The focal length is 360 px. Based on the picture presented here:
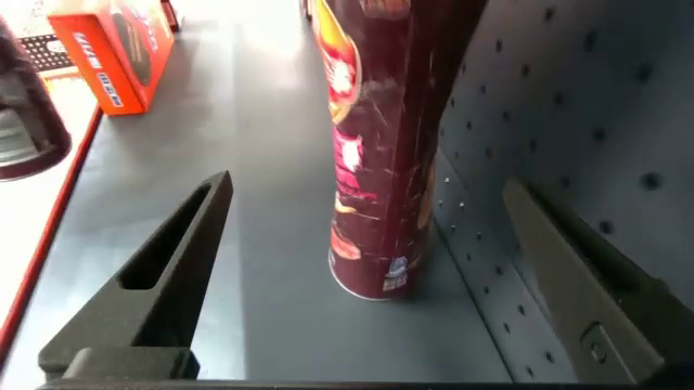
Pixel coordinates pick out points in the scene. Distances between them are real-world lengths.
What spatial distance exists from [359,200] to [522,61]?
0.343 ft

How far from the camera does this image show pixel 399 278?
0.225 meters

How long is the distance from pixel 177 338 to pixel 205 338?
182mm

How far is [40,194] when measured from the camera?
0.304 meters

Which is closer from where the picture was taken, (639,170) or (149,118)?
(639,170)

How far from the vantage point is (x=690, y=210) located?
0.106 m

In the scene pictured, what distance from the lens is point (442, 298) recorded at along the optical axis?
10.42 inches

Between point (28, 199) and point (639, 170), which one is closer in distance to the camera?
point (639, 170)

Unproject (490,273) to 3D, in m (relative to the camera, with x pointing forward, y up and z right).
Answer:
(0.237, -0.054, 0.097)

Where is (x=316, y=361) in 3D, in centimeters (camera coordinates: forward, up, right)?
(23.1, -11.0, -1.9)

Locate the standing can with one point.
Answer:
(378,163)

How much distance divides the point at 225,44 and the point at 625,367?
22.28 inches

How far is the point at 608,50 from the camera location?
0.124 m

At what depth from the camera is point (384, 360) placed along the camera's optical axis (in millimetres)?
233

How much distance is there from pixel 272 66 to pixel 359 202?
1.194 feet

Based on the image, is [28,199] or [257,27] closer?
[28,199]

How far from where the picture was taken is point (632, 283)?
7.7 cm

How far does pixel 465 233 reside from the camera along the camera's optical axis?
261 mm
